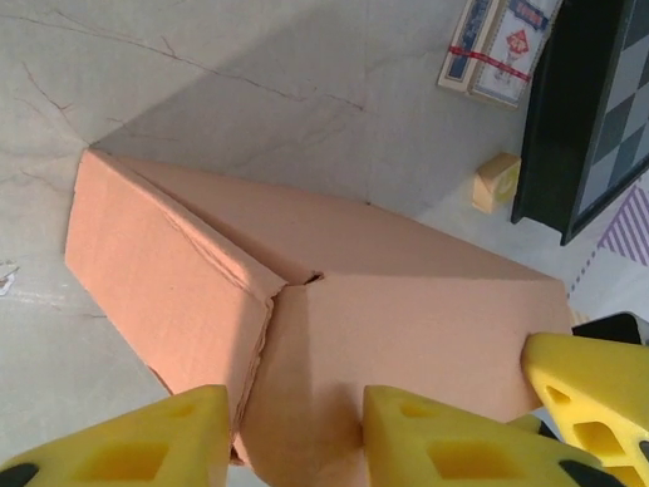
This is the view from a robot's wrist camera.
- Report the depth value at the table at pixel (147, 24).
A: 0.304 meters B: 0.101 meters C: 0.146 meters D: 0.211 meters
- C: 0.146 meters
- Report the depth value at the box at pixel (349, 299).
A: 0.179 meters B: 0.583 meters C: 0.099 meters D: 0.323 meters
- C: 0.099 meters
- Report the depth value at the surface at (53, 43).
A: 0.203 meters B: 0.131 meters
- B: 0.131 meters
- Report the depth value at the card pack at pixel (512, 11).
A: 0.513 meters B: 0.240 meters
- B: 0.240 meters
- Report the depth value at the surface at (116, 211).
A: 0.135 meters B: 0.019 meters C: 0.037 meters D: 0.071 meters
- A: 0.135 meters
